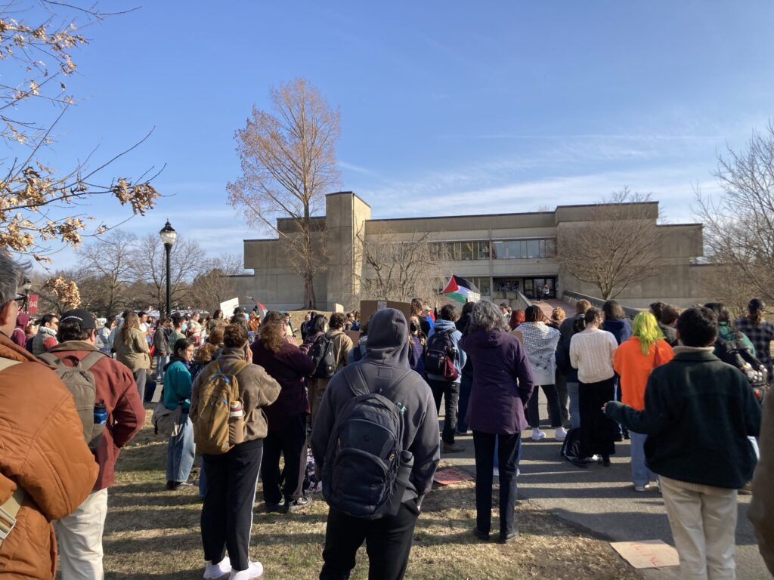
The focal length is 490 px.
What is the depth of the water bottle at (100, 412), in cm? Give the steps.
Opposite edges: (100, 399), (100, 424)
True span ≈ 16.6 cm
Apparent span = 424 - 399 = 25 px
Depth = focal length × true span / apparent span = 490 × 16.6 / 25 = 325.4 cm
